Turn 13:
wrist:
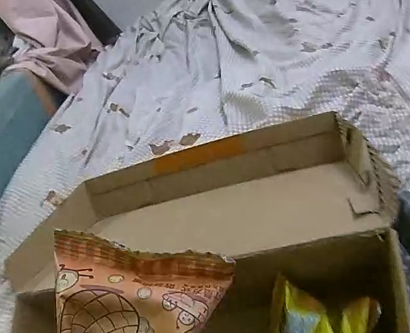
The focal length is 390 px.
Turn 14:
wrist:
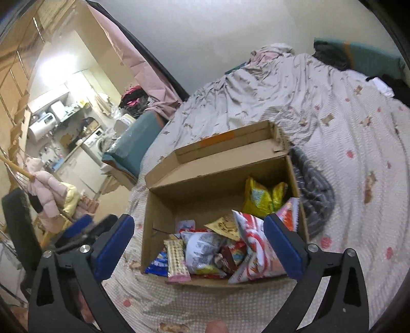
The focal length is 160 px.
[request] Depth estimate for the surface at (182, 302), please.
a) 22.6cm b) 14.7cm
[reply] a) 22.6cm
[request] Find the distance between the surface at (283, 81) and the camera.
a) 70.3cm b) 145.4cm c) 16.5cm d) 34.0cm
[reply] a) 70.3cm
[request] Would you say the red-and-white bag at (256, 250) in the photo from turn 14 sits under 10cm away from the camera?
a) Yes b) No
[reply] b) No
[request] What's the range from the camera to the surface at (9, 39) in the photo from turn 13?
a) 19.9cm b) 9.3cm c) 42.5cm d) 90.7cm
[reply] d) 90.7cm
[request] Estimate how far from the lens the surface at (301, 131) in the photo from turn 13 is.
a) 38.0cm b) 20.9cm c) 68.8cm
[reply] a) 38.0cm
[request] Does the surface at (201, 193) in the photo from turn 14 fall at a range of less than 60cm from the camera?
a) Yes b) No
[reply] a) Yes
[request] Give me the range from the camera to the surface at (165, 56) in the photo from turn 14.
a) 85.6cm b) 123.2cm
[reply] b) 123.2cm
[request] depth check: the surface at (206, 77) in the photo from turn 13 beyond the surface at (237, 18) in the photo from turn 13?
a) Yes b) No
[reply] b) No
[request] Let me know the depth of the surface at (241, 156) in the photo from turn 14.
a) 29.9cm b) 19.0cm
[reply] a) 29.9cm
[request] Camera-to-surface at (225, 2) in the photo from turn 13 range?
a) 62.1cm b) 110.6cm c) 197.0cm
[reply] b) 110.6cm
